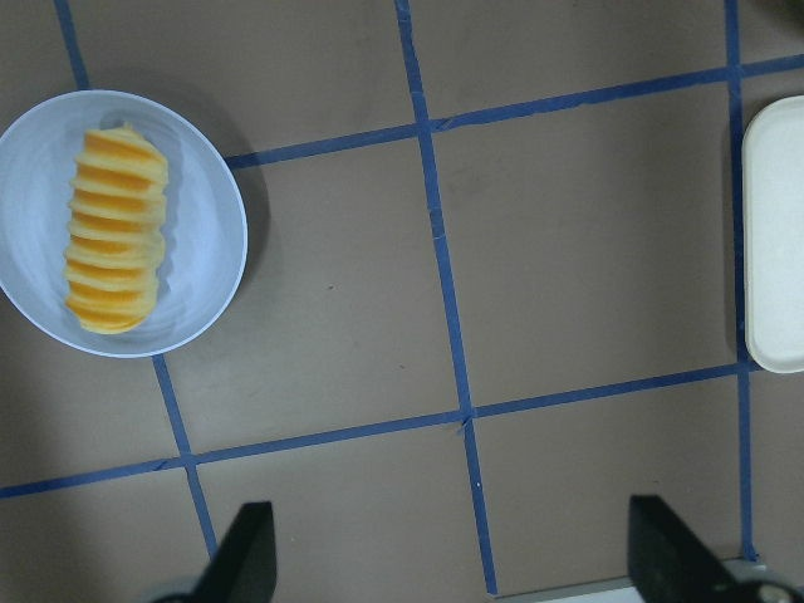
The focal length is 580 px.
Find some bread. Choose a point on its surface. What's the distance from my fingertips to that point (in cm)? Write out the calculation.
Where the fingertips would meet: at (447, 511), depth: about 16.0 cm
Bread: at (116, 229), depth: about 41.8 cm
Forward = object depth - fingertip depth = 41.8 - 16.0 = 25.8 cm
Right of the fingertips: about -21.8 cm
Down from the fingertips: about -10.9 cm
Straight-line distance = sqrt(forward^2 + right^2 + down^2) = sqrt(25.8^2 + (-21.8)^2 + (-10.9)^2) = 35.5 cm
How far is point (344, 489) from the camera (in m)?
0.519
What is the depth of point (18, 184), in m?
0.443
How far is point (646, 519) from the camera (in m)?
0.134
